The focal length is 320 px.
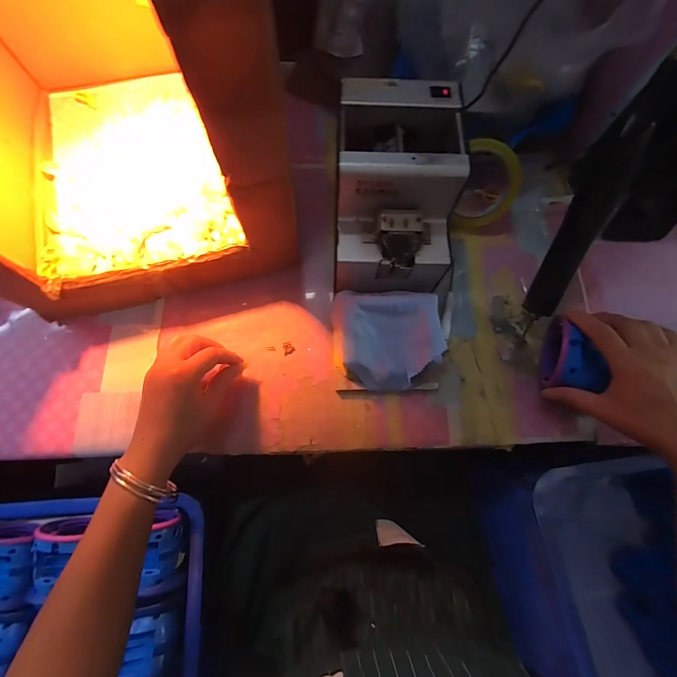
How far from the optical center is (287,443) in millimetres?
367

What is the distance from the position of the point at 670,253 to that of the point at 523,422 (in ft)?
1.02

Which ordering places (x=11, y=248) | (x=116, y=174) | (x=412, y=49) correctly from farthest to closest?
1. (x=116, y=174)
2. (x=412, y=49)
3. (x=11, y=248)

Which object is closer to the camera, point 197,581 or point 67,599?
point 67,599

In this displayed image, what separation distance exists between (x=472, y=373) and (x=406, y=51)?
0.42 m

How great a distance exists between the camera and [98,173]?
0.46m

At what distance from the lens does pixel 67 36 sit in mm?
449

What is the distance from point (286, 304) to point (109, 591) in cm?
31.5

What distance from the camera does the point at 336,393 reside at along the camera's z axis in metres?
0.38

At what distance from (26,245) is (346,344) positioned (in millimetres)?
410

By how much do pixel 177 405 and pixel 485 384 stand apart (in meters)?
0.34

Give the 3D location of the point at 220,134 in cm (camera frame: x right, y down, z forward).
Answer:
(-8.4, -14.5, 23.0)

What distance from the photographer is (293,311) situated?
0.41 m

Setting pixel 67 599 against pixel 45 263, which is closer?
pixel 67 599

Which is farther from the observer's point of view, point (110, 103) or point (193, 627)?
point (110, 103)

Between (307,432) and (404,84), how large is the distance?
38.2cm

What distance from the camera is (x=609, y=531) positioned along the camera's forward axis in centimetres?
68.0

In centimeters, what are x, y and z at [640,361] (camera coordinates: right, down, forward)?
(27.5, 2.1, 29.8)

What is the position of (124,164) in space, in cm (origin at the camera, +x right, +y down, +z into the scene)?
(-31.6, -25.8, 47.7)

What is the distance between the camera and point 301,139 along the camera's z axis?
0.46 meters

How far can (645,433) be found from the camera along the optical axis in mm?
295

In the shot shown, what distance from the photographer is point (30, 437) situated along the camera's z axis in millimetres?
358

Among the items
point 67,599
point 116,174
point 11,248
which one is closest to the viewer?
point 67,599
